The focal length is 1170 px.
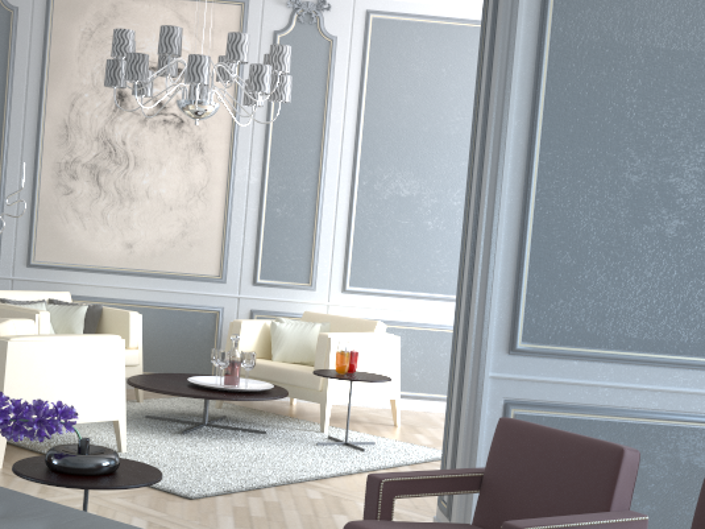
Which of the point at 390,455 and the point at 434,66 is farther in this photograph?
the point at 434,66

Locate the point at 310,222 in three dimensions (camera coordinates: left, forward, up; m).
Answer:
(0.28, 7.64, 0.27)

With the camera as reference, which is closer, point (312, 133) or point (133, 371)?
point (133, 371)

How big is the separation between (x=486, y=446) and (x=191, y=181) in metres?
3.94

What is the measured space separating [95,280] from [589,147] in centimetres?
421

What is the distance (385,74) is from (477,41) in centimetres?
64

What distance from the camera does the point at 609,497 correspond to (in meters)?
2.97

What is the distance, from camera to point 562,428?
413 centimetres

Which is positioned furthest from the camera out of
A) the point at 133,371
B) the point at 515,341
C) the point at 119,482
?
the point at 133,371

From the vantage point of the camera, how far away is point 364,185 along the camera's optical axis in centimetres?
768

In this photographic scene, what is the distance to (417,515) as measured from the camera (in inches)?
187

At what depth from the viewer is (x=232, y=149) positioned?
24.8 feet

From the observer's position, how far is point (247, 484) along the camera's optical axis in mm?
4957

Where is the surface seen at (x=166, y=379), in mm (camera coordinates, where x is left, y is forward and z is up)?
(1025, 6379, -633)

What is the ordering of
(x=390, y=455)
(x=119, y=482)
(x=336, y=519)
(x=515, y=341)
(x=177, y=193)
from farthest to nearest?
(x=177, y=193) → (x=390, y=455) → (x=336, y=519) → (x=515, y=341) → (x=119, y=482)

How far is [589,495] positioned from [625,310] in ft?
4.11

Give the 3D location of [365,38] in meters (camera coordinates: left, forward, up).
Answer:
(-0.08, 7.65, 1.46)

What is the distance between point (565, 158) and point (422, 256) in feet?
12.0

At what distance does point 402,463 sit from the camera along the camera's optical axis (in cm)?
579

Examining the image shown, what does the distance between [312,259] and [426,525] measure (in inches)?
182

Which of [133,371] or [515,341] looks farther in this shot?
[133,371]

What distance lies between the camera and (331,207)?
25.1 feet

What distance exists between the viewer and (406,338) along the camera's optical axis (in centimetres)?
775
